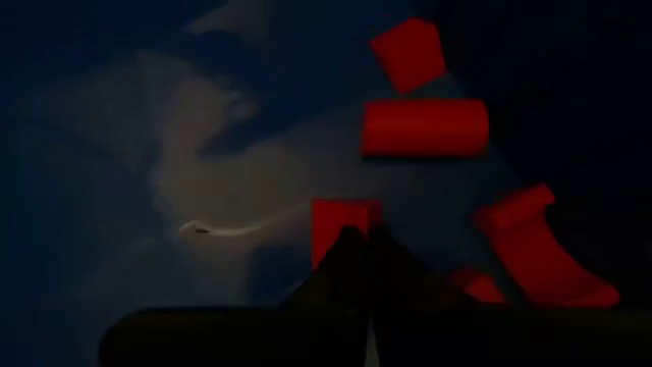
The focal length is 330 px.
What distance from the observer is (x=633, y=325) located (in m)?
0.035

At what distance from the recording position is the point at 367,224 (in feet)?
0.337

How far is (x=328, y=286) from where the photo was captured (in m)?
0.066

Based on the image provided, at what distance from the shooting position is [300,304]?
59 millimetres

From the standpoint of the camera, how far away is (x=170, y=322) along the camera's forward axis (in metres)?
0.035

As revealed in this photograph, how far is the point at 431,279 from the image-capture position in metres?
0.070

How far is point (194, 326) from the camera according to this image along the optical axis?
0.116 feet

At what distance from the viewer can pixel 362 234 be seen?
98 mm
